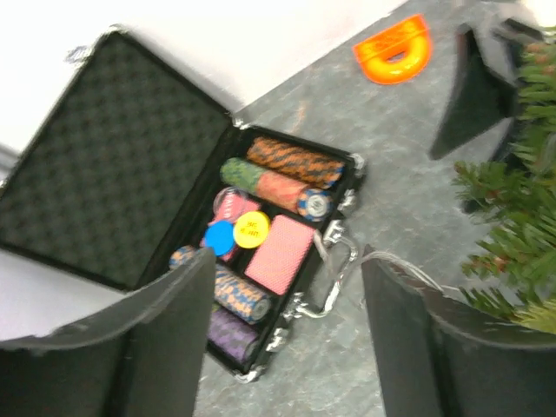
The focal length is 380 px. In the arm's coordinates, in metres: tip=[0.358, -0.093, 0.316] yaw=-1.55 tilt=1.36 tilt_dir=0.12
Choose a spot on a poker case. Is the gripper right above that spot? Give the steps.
Poker case: pixel (100, 201)
Where the gripper would land: (422, 341)
Gap right in the image ≈ -0.354 m
Gap up in the image ≈ 0.178 m
Image right, in the arm's axes = (cos(yaw), sin(yaw)) = (cos(-1.55), sin(-1.55)) = (0.021, -1.000)
Image up, in the arm's axes = (-sin(yaw), cos(yaw)) = (1.000, 0.021)
Move = gap right × image right + gap up × image up = -0.354 × (0.021, -1.000) + 0.178 × (1.000, 0.021) = (0.171, 0.358) m
New position = tip + move = (0.358, -0.093) + (0.171, 0.358) = (0.529, 0.265) m
Distance to move = √(0.171² + 0.358²) = 0.397 m
Lined up (within 0.02 m)? 0.397 ≥ 0.02, so no
